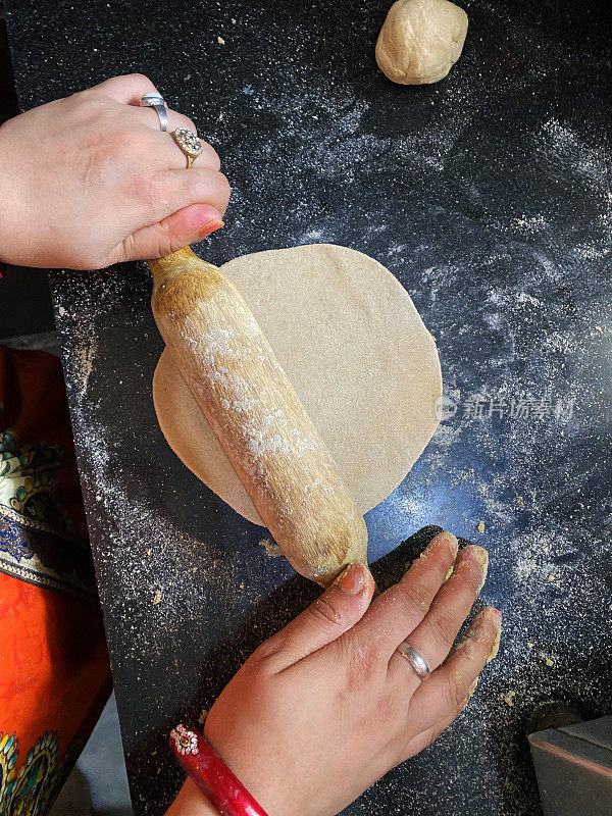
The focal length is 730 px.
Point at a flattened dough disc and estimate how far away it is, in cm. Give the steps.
Location: (326, 368)
Edge pixels: (169, 442), (422, 323)
Size in the image = sqrt((422 - 169)**2 + (442 - 323)**2) = 280 px
Actual size ~ 16.6 cm
Depth = focal length * actual size / size in the image = 730 * 16.6 / 280 = 43.3 cm
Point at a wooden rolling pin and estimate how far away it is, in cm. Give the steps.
Location: (255, 415)
Edge pixels: (166, 256), (341, 568)
Size in the image = sqrt((341 - 166)**2 + (568 - 256)**2) = 358 px
Actual size ~ 18.2 cm
Depth = focal length * actual size / size in the image = 730 * 18.2 / 358 = 37.1 cm
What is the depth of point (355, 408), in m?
0.43
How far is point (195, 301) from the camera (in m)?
0.37
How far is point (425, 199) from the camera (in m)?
0.46
